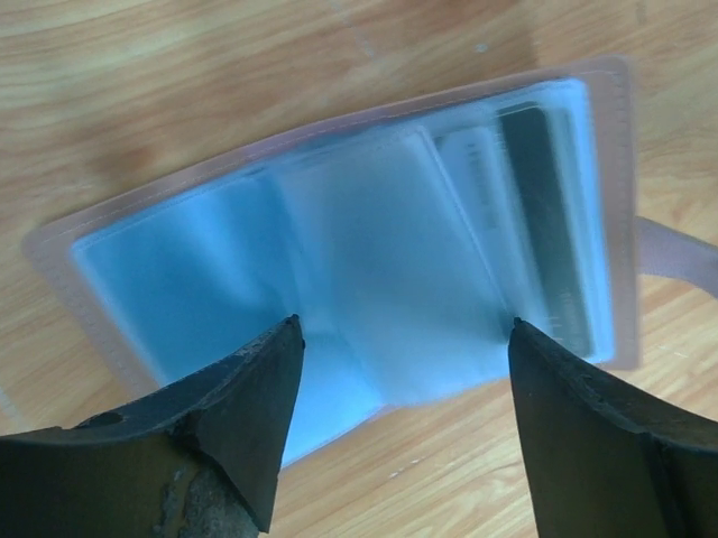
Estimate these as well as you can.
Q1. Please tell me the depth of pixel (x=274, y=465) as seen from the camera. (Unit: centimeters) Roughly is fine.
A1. Roughly 12 cm from the viewpoint.

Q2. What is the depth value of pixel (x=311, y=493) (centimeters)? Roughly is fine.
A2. 18 cm, roughly.

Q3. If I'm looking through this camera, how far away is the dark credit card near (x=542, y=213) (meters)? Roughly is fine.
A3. Depth: 0.13 m.

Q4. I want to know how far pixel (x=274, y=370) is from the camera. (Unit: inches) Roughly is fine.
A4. 5 in, roughly.

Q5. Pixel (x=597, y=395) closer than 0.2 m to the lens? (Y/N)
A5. Y

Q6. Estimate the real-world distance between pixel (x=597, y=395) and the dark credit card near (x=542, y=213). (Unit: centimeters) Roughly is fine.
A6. It comes to 6 cm.

